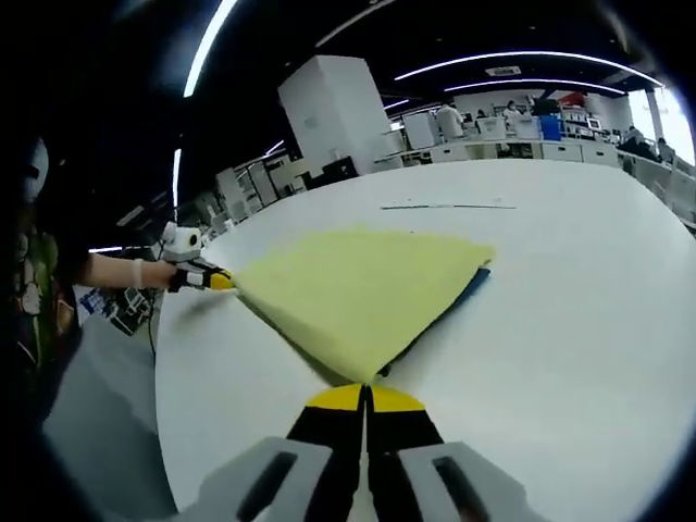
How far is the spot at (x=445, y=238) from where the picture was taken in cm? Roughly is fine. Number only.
28
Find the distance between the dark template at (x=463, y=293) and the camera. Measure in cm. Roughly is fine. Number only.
19
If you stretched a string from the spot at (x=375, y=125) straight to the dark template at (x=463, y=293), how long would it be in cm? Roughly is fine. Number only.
314
